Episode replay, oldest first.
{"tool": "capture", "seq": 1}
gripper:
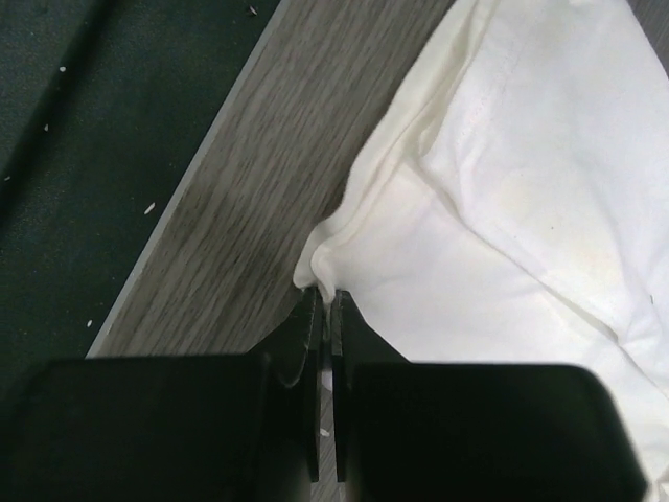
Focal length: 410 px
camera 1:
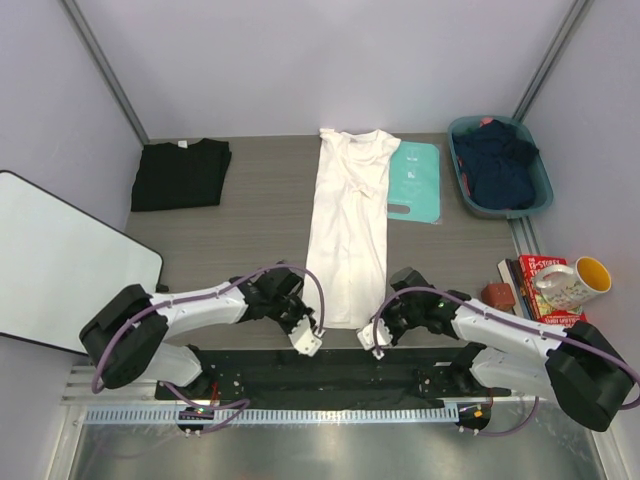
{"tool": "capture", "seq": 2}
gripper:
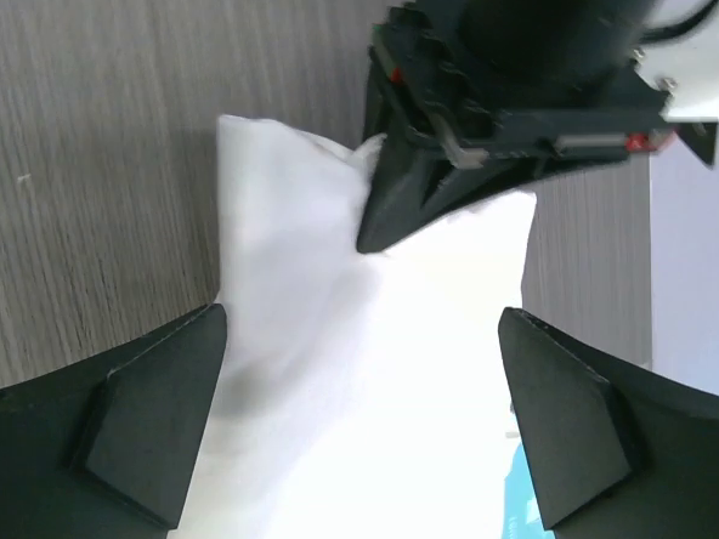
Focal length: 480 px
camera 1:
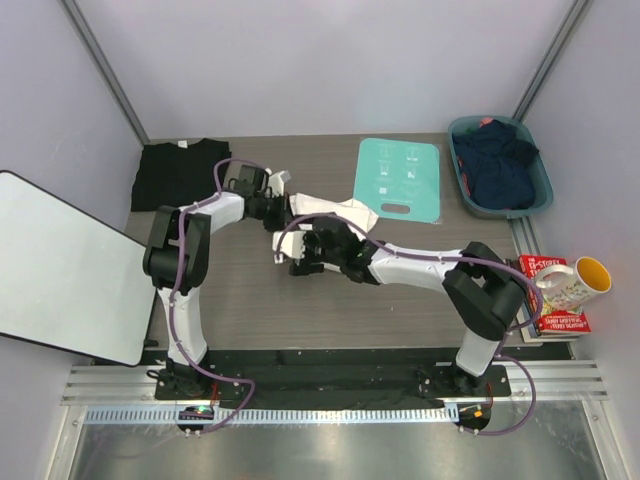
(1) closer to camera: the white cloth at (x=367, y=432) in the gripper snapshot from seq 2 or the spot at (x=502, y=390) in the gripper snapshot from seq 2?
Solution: the white cloth at (x=367, y=432) in the gripper snapshot from seq 2
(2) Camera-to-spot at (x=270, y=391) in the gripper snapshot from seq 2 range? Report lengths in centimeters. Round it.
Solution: around 20 cm
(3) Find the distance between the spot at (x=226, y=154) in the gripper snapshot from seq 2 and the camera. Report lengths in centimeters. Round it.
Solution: around 19 cm
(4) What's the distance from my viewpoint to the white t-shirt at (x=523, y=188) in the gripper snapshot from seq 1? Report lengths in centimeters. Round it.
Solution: around 17 cm
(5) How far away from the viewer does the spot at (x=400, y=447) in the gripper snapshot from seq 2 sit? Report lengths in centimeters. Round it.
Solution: around 24 cm
